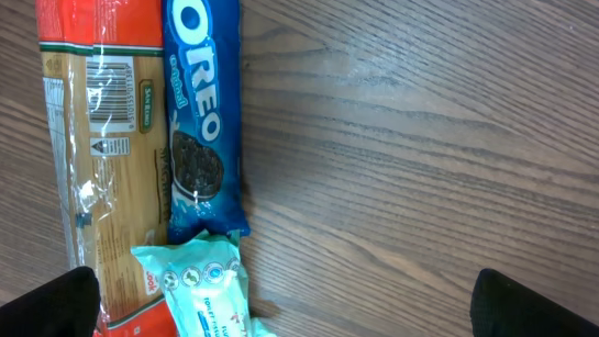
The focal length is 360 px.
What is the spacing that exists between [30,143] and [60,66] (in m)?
0.093

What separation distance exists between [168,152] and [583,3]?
292mm

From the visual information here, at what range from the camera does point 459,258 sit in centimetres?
29.3

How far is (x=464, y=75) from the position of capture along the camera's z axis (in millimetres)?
250

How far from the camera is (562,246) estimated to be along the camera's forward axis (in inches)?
11.49

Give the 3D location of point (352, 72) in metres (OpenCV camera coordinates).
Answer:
(0.036, -0.066, 0.247)

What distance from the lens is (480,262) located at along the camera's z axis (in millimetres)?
294

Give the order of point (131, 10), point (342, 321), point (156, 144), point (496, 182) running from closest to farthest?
point (131, 10) < point (156, 144) < point (496, 182) < point (342, 321)

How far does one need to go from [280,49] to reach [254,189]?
10.3cm

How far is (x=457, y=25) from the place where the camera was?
241 mm

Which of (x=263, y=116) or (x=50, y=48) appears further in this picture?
(x=263, y=116)

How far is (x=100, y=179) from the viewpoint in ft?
0.689

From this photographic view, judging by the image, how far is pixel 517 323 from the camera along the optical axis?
7.6cm

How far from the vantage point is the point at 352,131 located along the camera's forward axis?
0.850ft

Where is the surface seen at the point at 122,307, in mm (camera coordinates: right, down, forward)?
(-121, 96, 239)

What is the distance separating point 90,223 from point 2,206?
11.4cm

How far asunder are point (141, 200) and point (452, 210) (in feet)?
0.743

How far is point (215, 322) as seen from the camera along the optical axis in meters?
0.249

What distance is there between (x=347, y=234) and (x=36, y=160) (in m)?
0.243

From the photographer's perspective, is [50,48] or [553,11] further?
[553,11]

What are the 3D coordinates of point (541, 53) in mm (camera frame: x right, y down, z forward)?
(164, -78, 248)

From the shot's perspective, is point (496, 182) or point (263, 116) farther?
point (496, 182)

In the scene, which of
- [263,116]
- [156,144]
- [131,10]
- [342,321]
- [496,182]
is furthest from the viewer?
[342,321]
